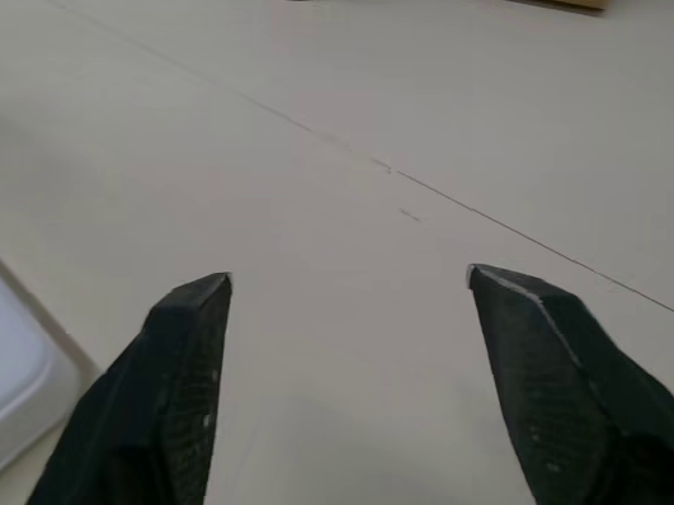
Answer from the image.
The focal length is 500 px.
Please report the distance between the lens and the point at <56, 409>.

about 0.196 m

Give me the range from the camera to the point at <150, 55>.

about 0.388 m

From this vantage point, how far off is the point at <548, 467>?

about 0.074 m

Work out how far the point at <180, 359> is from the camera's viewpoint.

about 0.066 m

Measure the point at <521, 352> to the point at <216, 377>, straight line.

about 0.050 m

